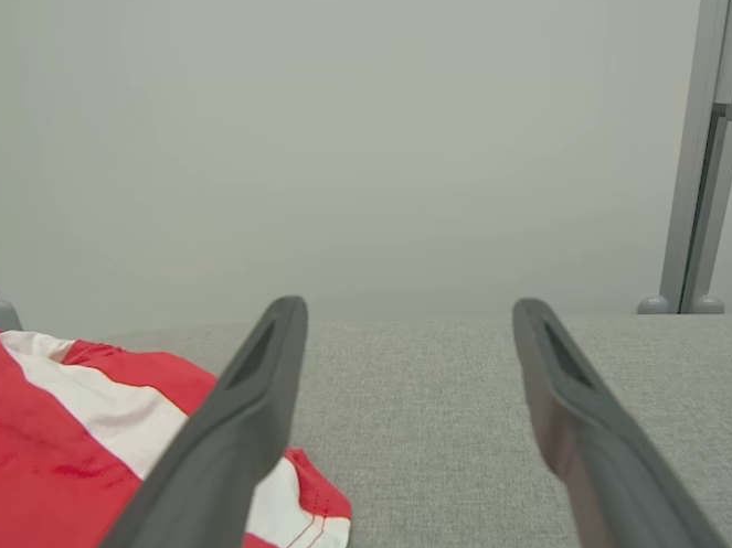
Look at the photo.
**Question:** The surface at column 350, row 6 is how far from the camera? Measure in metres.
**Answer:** 0.609m

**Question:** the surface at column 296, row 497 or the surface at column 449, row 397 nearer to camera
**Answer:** the surface at column 296, row 497

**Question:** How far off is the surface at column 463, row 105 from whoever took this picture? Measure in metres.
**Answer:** 0.629m

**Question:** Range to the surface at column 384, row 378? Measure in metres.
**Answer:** 0.360m

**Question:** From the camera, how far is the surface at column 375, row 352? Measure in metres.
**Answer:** 0.398m

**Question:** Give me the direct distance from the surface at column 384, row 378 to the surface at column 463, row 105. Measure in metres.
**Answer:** 0.394m

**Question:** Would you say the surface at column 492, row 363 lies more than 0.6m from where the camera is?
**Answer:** nope

